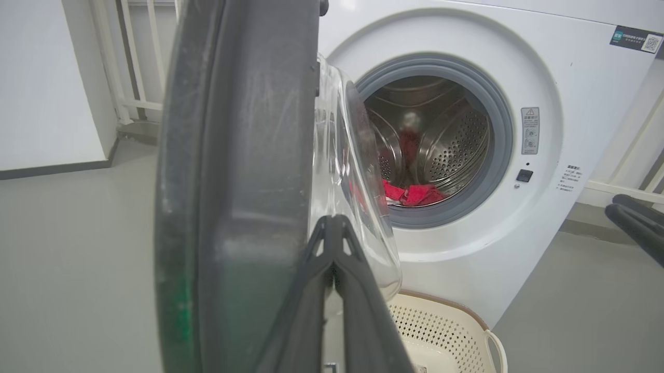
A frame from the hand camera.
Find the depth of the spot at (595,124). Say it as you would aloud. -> Thirty-seven centimetres
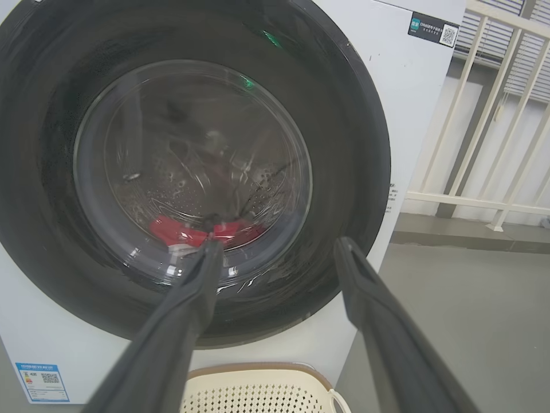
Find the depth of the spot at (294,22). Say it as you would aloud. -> Twenty-six centimetres
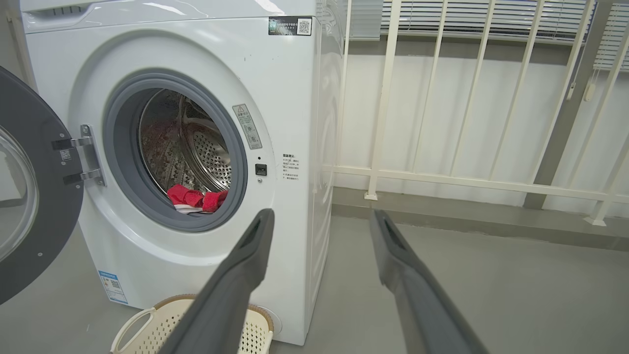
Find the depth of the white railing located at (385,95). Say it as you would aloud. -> One hundred ten centimetres
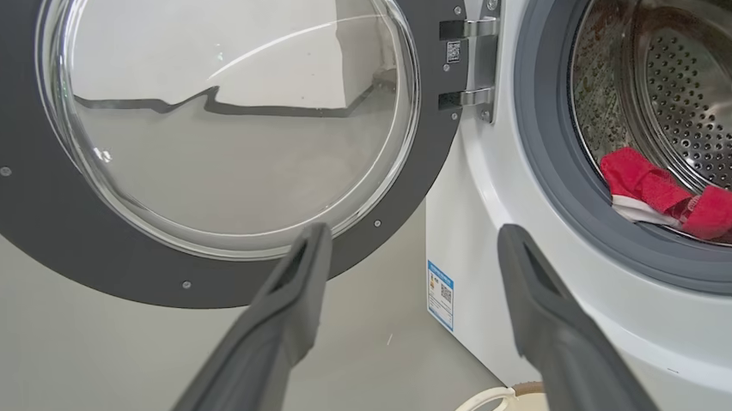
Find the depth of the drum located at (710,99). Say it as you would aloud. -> Fifty-five centimetres
